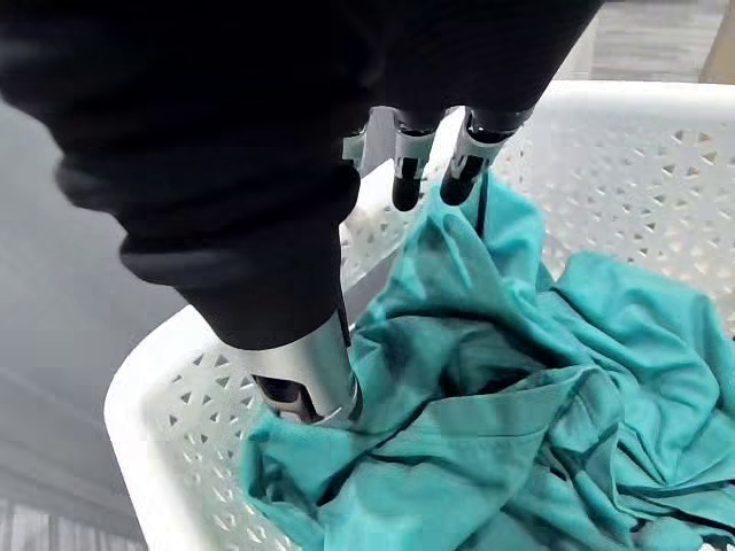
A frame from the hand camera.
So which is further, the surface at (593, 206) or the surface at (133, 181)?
The surface at (593, 206).
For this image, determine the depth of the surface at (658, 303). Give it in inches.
About 7.1 in.
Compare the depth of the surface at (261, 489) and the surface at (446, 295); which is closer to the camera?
The surface at (261, 489).
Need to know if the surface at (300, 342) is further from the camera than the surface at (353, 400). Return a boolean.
False
